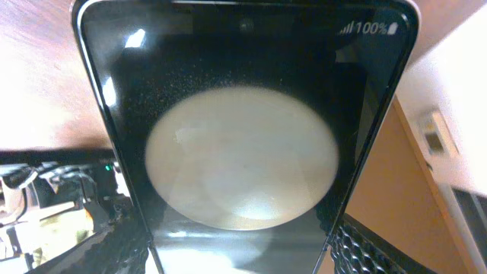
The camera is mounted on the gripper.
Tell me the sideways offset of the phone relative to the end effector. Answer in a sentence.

The left/right displacement of the phone relative to the tool tip is 0.6 inches to the left.

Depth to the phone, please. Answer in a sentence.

The phone lies at roughly 2.2 inches from the camera.

